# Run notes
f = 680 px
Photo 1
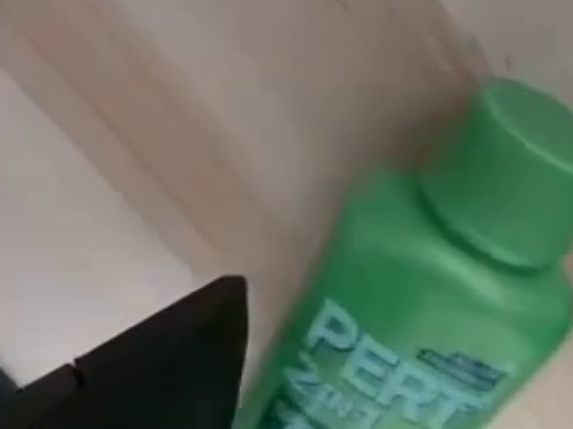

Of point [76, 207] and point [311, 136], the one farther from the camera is point [76, 207].
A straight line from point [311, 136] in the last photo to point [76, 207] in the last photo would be 4.9cm long.
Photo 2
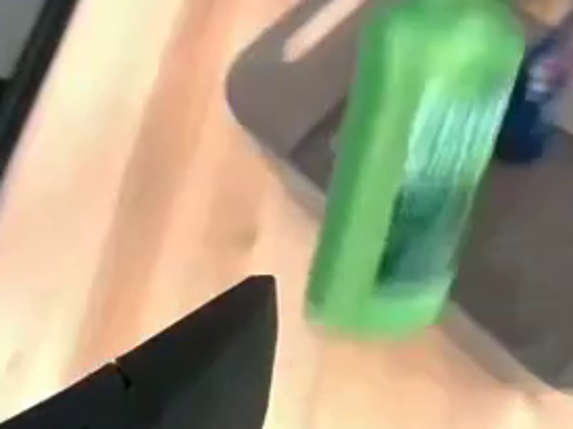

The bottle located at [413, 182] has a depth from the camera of 14.2cm.
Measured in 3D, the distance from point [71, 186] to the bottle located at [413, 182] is 26.7cm.
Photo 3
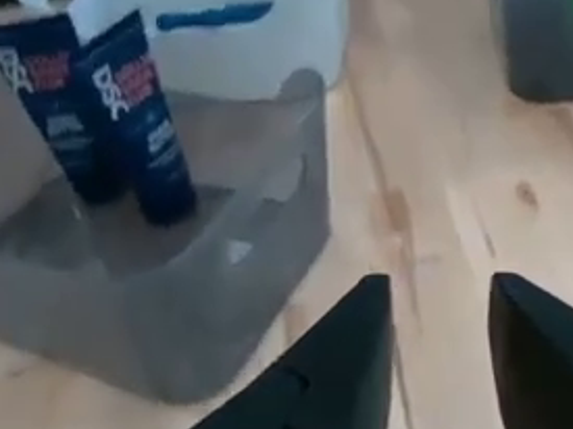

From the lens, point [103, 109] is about 31.4cm away.
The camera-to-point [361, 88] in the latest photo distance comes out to 43.6cm.
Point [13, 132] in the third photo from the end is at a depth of 12.3cm.
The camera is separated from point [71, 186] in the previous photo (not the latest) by 37.1cm.
